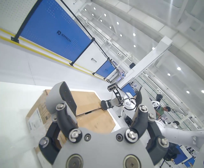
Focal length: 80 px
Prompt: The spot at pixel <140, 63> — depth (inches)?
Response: 262.7 inches.

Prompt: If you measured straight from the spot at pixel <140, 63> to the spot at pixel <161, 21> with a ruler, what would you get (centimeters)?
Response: 368.0 centimeters.

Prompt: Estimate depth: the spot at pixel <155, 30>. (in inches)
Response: 230.6 inches.

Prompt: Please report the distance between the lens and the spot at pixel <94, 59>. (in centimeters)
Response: 307.6 centimeters.

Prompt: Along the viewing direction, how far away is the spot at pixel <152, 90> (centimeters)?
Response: 847.3 centimeters.

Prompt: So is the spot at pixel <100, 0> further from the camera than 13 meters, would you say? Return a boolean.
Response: False

